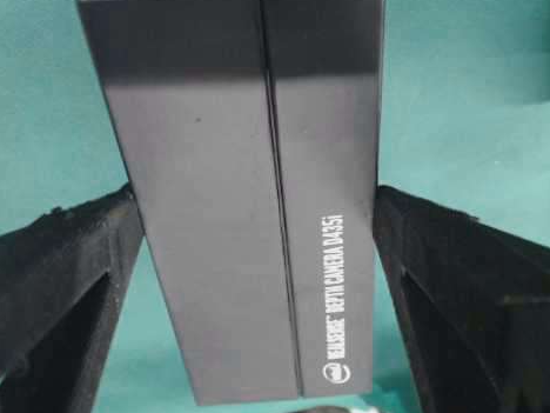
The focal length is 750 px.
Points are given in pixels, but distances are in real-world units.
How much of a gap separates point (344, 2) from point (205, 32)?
0.080 ft

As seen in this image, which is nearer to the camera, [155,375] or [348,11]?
[348,11]

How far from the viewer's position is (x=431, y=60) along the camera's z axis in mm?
280

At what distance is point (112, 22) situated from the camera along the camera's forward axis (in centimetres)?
12.5

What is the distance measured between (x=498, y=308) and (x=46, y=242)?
7.0 cm

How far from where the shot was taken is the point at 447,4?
26.8 cm

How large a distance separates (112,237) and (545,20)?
0.205 m

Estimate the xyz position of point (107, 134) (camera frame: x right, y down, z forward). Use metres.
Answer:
(-0.061, -0.026, 0.268)

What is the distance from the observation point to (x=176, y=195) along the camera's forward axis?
0.507 feet

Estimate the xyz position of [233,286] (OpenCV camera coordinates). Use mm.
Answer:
(-10, 19, 174)

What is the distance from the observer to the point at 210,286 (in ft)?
0.570

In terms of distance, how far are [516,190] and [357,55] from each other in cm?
22.0

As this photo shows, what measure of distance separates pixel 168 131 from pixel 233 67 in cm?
1.9

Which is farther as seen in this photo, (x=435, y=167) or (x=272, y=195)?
(x=435, y=167)

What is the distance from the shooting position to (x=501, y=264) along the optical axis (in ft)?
0.358

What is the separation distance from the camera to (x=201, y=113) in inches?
5.51

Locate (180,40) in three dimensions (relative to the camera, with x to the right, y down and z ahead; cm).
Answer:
(-1.6, -2.9, 12.8)

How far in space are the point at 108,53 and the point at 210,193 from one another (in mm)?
38

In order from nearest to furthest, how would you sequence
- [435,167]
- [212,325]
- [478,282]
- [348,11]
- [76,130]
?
[478,282], [348,11], [212,325], [76,130], [435,167]

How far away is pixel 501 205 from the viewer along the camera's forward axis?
33.5cm

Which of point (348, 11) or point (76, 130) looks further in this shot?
point (76, 130)

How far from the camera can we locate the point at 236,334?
0.185 meters

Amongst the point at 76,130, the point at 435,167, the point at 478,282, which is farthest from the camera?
the point at 435,167
